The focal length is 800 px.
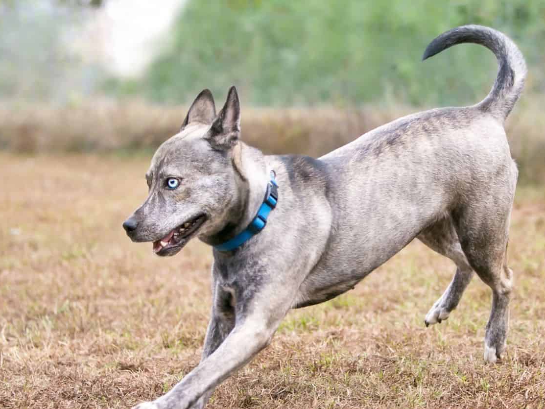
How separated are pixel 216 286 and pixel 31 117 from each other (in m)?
15.3

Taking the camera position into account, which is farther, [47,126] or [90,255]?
[47,126]

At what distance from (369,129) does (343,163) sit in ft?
28.7

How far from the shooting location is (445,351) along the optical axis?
16.1ft

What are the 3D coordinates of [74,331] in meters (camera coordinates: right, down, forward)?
(-1.36, 0.87, 5.42)

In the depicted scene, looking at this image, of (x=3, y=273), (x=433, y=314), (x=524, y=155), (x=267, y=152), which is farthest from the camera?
(x=267, y=152)

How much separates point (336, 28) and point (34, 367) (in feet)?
43.6

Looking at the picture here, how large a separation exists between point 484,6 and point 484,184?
971cm

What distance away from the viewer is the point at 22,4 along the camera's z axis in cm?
2289

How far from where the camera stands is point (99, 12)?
933 inches

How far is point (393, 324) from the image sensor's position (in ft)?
18.1

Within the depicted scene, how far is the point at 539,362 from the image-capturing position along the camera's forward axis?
4.64m

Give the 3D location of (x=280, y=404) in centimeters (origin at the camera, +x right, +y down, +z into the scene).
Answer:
(4, 102, 405)

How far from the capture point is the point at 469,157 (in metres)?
4.38

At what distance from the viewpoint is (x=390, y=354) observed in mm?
4864

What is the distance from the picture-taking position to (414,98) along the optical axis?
13.6m

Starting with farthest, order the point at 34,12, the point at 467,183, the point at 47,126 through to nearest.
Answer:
the point at 34,12 > the point at 47,126 > the point at 467,183

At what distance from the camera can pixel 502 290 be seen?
481cm

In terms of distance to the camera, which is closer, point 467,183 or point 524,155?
point 467,183

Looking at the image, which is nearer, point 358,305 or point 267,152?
point 358,305

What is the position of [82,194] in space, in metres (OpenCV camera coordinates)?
(-2.88, -0.16, 11.96)

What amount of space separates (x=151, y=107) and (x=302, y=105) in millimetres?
3766

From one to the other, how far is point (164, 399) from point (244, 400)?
29.9 inches
